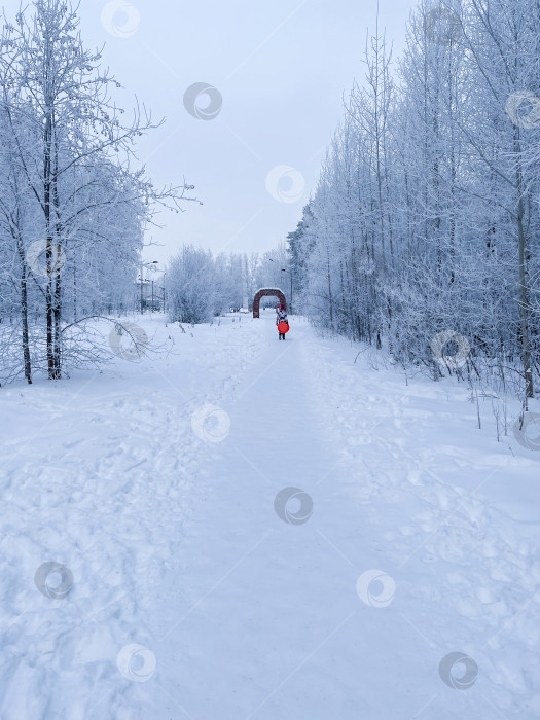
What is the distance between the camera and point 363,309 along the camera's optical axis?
16.7 metres

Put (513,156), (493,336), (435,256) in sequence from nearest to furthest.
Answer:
(513,156) → (493,336) → (435,256)

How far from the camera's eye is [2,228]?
23.7ft

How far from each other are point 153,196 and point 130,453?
5304 millimetres

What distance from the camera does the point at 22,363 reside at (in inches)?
305

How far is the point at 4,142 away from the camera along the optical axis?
722 centimetres

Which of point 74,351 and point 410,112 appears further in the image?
point 410,112

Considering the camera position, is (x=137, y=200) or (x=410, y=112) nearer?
(x=137, y=200)

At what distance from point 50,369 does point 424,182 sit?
883 centimetres

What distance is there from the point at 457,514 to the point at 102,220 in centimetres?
776

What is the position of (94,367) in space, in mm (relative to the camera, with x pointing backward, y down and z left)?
(-9734, 183, 4170)

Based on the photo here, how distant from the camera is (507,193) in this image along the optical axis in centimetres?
675

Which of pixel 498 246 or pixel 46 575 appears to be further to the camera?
pixel 498 246

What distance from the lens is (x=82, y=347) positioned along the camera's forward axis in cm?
836

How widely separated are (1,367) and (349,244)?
1414 centimetres

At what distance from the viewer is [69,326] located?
794cm

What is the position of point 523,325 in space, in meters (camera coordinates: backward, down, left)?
(-6.44, -0.54, -3.97)

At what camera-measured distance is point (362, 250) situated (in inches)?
632

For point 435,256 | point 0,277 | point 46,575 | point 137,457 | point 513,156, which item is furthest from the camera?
point 435,256

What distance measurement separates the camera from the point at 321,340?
20.6 meters

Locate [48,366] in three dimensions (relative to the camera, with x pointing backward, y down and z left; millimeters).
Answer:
(-8133, 132, 4381)

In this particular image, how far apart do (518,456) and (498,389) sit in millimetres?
3470

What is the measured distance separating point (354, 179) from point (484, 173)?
10.3 m
